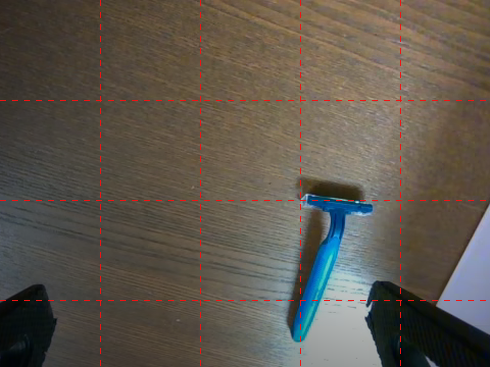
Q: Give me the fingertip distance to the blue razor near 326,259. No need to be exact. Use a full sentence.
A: From the fingertips, the distance to the blue razor near 326,259 comes to 0.14 metres.
